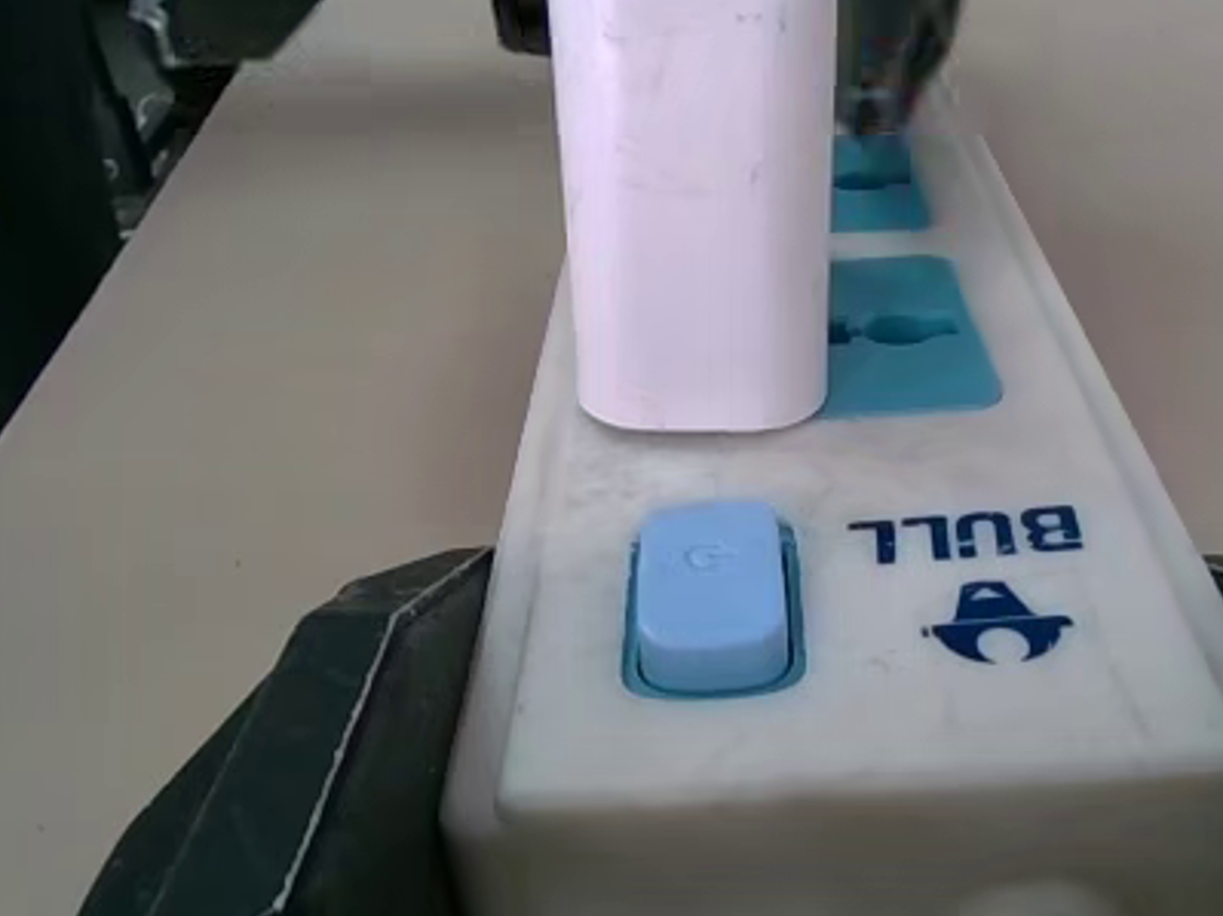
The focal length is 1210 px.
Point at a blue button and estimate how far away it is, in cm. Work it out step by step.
Position in the image: (706, 592)
Opposite edges: (636, 597), (786, 597)
Apparent size = 786 − 636 = 150 px
Real size ≈ 1.0 cm
Distance = focal length × real size / apparent size = 1210 × 1.0 / 150 = 8.1 cm
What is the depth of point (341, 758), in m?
0.065
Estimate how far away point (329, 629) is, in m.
0.076
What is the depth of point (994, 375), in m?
0.113
